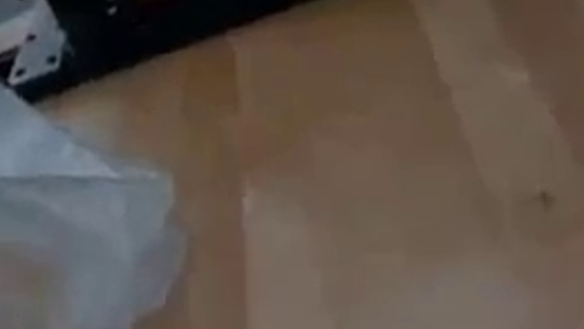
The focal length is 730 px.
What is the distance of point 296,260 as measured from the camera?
0.38 meters

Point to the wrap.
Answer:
(7, 256)

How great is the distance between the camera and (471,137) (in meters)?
0.41

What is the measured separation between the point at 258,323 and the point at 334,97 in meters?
0.17

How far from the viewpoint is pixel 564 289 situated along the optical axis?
323 millimetres

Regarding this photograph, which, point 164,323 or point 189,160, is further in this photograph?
point 189,160

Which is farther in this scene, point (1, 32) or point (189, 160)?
point (1, 32)

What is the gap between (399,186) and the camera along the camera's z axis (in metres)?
0.40

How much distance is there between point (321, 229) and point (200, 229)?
0.08 m

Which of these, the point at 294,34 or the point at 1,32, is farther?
the point at 1,32

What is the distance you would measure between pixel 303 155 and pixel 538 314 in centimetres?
17.6

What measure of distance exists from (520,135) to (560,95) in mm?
35

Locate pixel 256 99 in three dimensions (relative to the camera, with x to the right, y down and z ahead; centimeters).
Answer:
(-2.6, -4.4, 50.6)

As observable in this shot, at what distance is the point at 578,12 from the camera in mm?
461

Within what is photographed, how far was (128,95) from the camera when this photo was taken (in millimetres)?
565

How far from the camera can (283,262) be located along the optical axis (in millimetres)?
386

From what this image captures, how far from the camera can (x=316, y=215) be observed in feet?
1.33

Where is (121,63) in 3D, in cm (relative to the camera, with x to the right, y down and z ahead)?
(-14.1, -8.3, 59.9)
